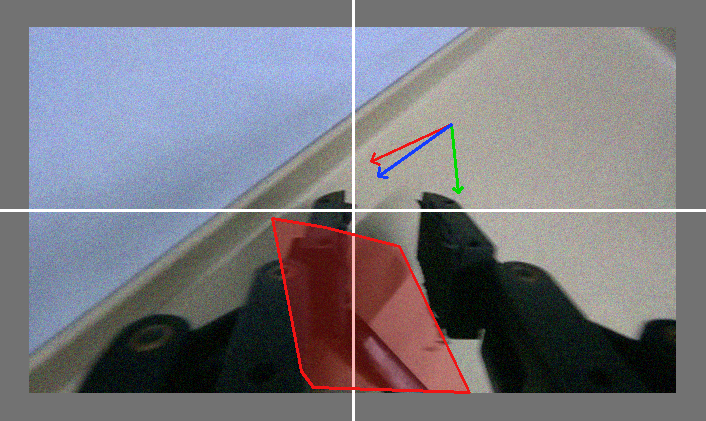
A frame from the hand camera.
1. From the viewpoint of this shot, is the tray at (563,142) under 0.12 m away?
no
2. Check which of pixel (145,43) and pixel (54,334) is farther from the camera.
pixel (145,43)
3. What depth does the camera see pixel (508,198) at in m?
roughly 0.136 m
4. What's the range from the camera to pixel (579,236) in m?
roughly 0.139 m
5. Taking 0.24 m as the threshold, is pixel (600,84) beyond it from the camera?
no
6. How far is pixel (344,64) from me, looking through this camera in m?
roughly 0.142 m
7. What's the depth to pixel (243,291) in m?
roughly 0.099 m
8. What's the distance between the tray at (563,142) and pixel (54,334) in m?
roughly 0.202 m
